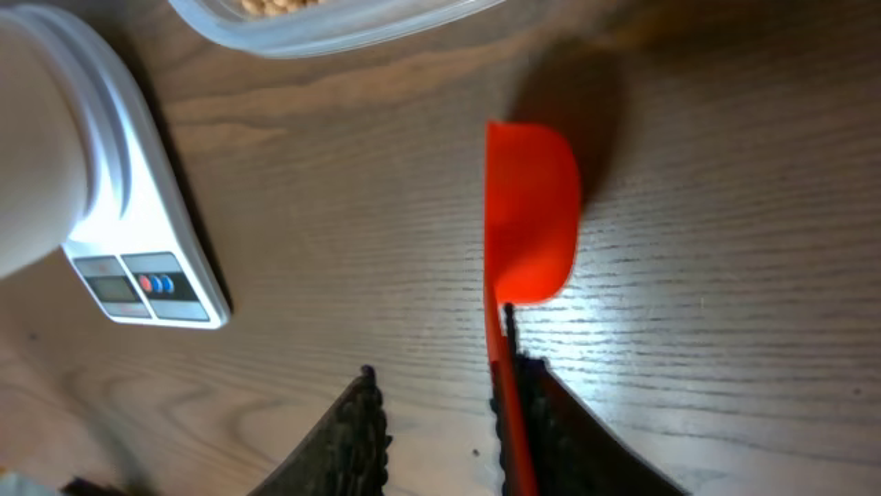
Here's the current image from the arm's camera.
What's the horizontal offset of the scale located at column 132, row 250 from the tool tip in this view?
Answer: 211 mm to the left
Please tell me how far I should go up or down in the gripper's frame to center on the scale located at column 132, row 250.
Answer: 59 mm down
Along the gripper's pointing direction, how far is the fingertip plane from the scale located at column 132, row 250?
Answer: 203 mm
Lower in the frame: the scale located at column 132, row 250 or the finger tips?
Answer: the finger tips
